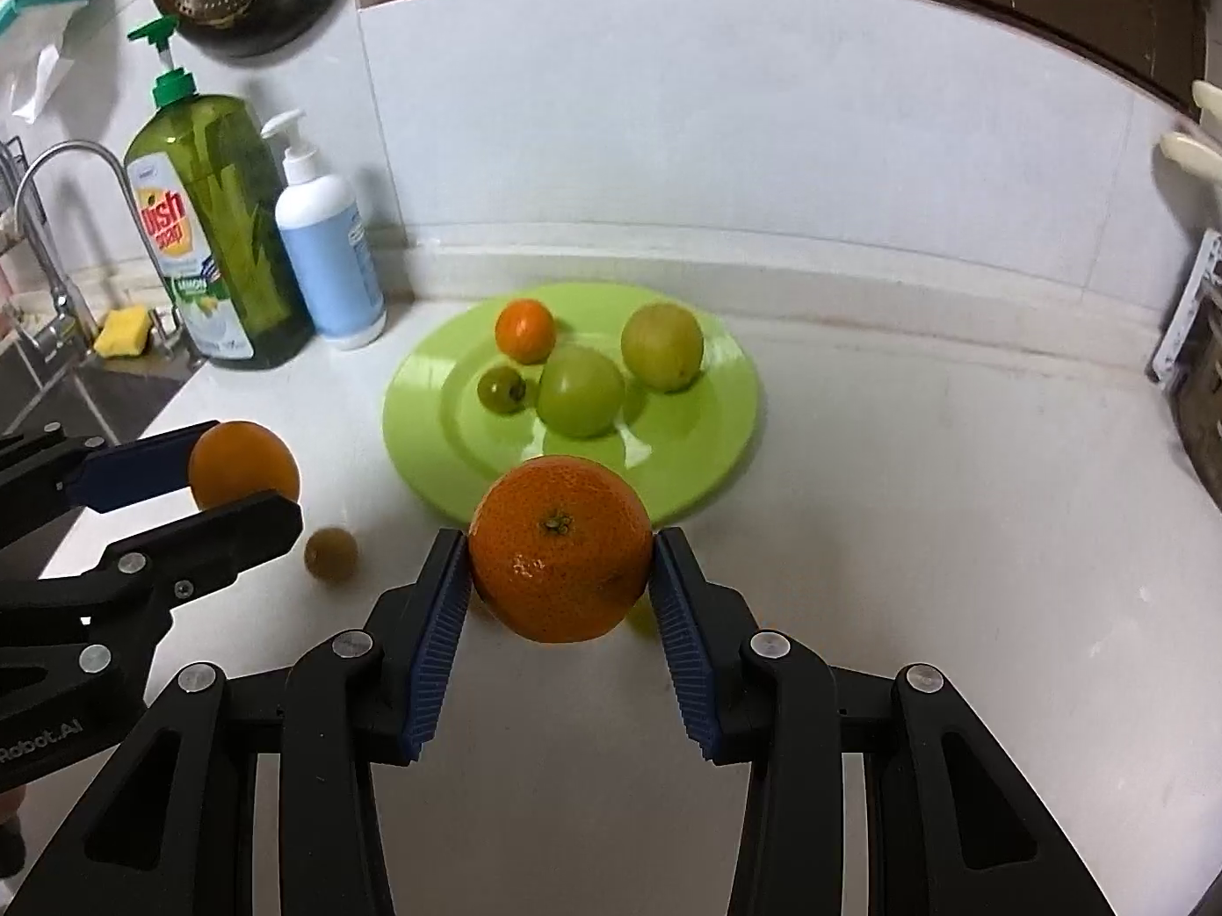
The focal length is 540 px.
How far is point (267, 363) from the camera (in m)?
0.391
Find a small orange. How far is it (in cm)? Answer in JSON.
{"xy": [559, 535], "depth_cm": 10.5}
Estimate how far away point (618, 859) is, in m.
0.143
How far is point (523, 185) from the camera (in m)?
0.379
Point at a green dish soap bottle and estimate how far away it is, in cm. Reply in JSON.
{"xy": [202, 174], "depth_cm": 28.8}
